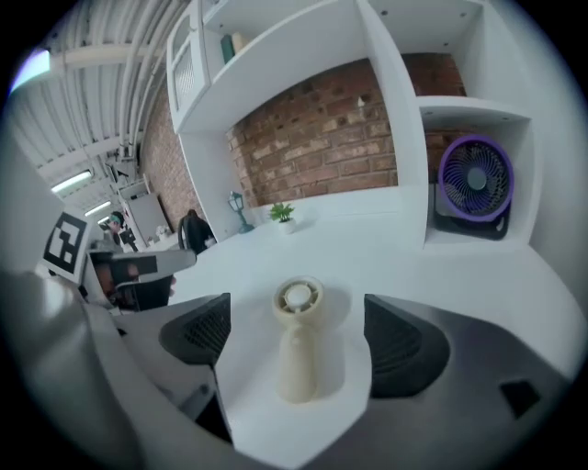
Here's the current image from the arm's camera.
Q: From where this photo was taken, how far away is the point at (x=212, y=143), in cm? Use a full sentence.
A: The point at (x=212, y=143) has a depth from the camera of 56.5 cm.
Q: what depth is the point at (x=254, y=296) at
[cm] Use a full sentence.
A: Along the camera's viewing axis, the point at (x=254, y=296) is 24.8 cm out.
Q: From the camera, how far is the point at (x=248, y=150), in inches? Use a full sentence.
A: The range from the camera to the point at (x=248, y=150) is 26.8 in.
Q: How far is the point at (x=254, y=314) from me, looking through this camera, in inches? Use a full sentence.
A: From the lens, the point at (x=254, y=314) is about 8.1 in away.
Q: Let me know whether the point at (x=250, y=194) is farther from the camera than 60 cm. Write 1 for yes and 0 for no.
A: 1
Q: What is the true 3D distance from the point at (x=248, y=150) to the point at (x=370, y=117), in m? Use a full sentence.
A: Measured point to point, the point at (x=248, y=150) and the point at (x=370, y=117) are 0.604 m apart.
